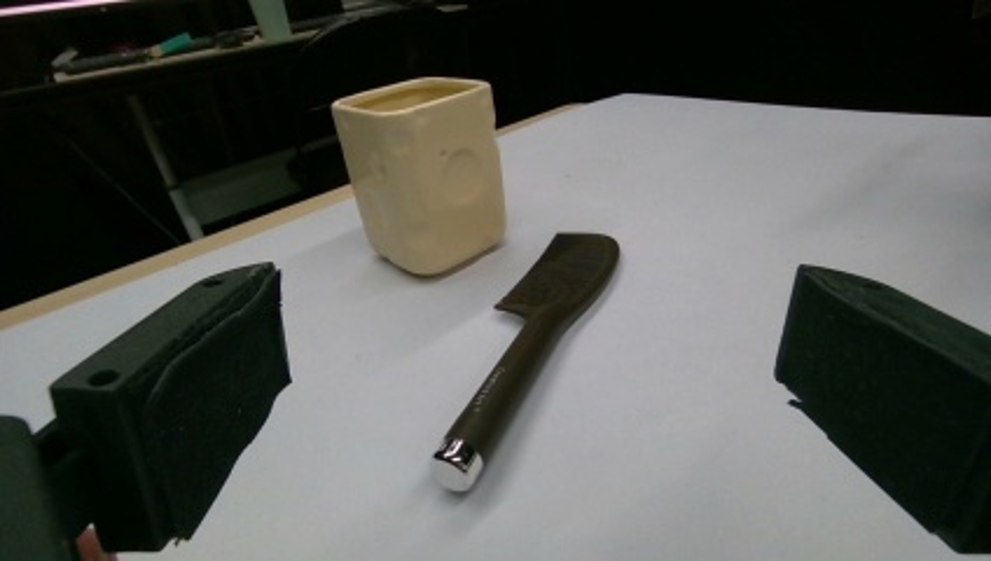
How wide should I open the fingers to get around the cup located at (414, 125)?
9.7 cm.
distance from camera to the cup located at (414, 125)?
27.8 cm.
